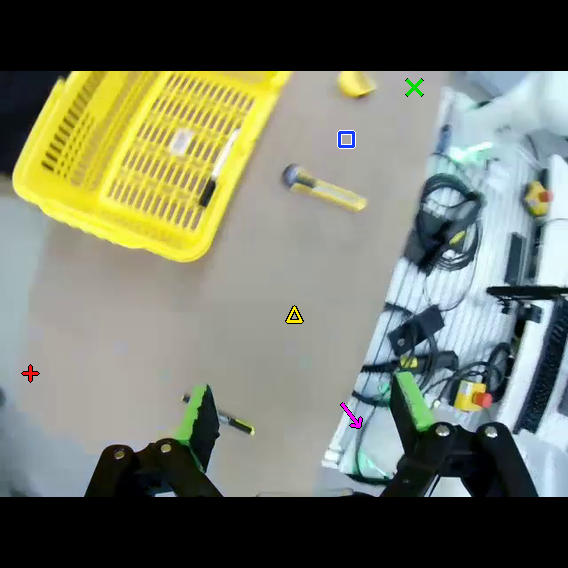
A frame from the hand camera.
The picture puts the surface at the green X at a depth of 53.0 cm.
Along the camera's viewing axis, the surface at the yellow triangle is 51.4 cm out.
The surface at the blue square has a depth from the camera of 51.4 cm.
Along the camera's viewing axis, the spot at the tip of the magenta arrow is 67.8 cm out.
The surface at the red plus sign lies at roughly 44.2 cm from the camera.
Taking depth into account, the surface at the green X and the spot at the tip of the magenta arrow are 75.1 cm apart.
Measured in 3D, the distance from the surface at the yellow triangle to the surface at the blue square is 31.6 cm.
